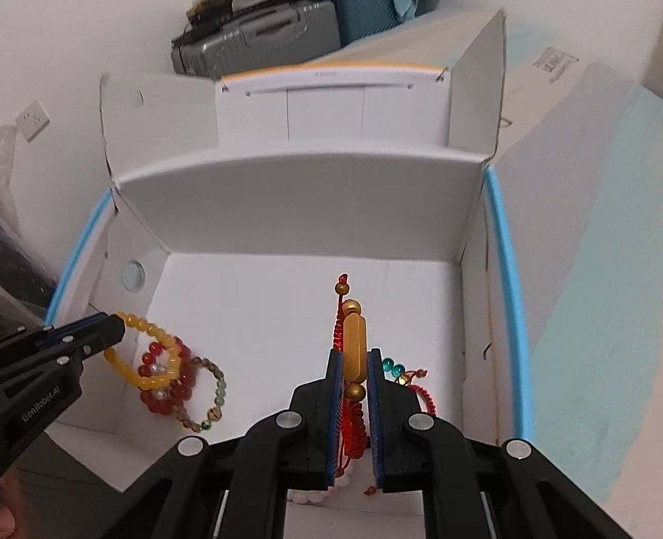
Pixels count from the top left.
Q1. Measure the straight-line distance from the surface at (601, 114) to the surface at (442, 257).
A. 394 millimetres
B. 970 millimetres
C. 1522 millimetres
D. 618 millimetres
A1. D.

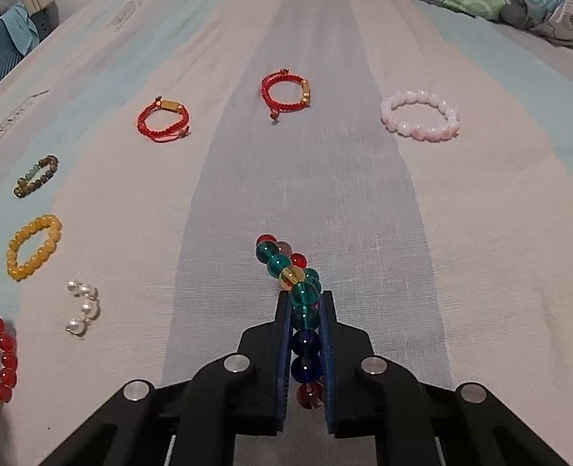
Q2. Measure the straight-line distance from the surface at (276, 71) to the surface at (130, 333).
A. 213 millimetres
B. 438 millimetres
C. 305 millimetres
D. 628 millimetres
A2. C.

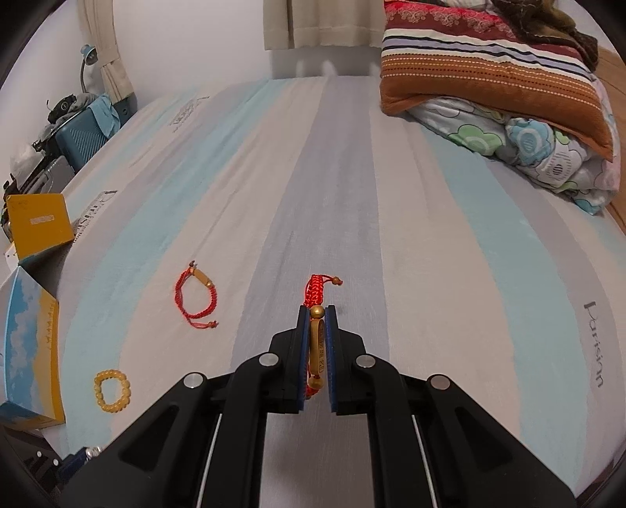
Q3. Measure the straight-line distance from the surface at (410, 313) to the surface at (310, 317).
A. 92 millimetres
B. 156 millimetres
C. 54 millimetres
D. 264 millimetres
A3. B.

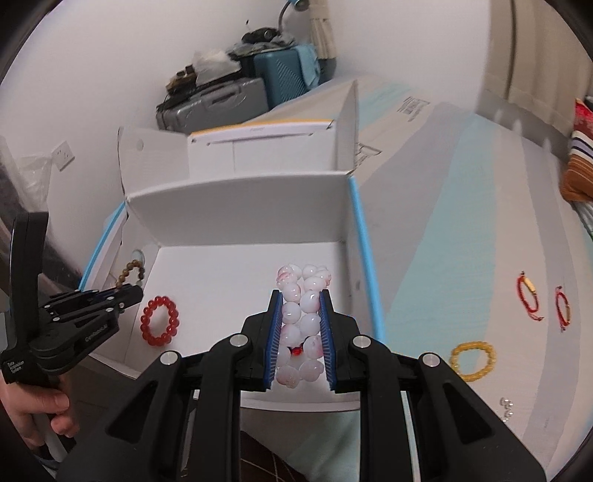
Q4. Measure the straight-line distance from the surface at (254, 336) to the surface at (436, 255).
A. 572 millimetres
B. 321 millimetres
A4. B.

